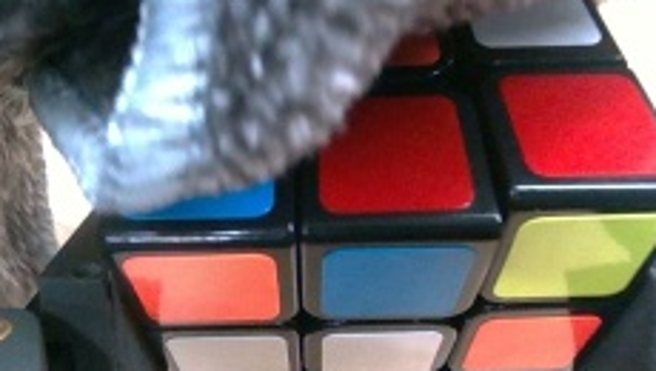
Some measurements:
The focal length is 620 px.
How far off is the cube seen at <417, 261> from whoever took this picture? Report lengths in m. Close to 0.068 m.
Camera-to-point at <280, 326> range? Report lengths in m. It's about 0.077 m away.
